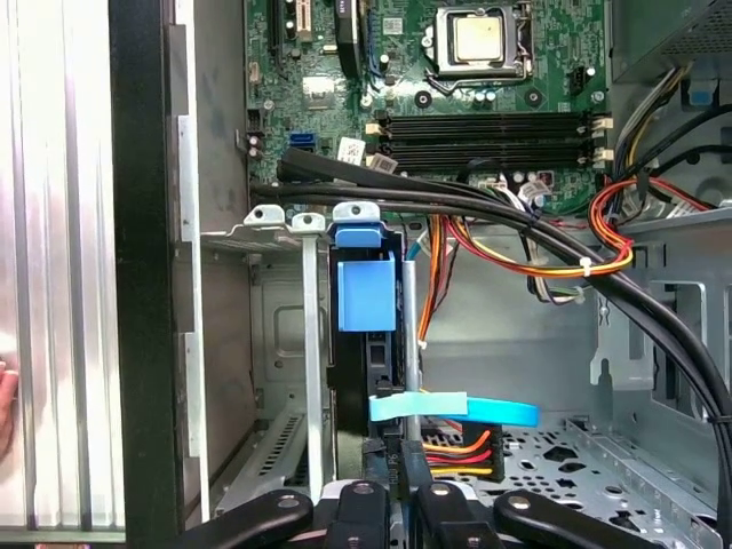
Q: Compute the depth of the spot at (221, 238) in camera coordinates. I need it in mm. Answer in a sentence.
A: I'd say 185 mm.
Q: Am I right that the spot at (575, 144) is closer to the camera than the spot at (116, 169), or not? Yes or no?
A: no
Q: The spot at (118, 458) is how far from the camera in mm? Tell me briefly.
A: 328 mm or so.
